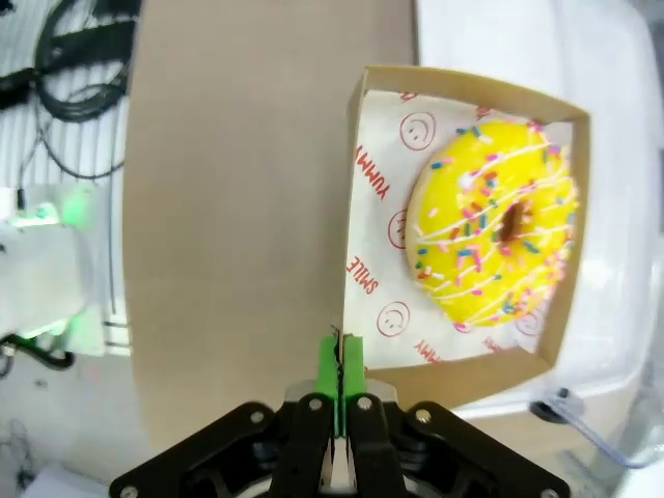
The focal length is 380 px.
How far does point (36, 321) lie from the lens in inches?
13.27

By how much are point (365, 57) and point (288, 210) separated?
5.78 inches

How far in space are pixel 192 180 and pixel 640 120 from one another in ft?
1.56

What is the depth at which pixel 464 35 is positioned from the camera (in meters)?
0.28

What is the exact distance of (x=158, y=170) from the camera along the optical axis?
0.29 m

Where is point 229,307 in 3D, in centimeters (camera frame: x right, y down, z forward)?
(-8.9, 4.3, 31.3)

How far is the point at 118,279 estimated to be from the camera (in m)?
0.45

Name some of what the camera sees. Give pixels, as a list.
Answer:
- yellow sprinkled donut [495, 237]

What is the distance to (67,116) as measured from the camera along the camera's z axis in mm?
404

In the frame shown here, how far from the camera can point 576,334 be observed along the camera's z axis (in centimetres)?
33.1

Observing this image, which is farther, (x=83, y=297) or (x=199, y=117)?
(x=83, y=297)

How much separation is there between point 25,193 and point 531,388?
0.67 meters

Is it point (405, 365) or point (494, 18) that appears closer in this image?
point (405, 365)

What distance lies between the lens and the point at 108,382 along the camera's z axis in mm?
1034

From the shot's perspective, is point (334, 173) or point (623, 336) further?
point (623, 336)

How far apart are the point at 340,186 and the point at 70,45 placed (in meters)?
0.46

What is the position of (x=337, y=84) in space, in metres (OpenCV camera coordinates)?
(0.004, -0.144, 0.290)

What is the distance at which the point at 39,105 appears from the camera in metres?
0.40
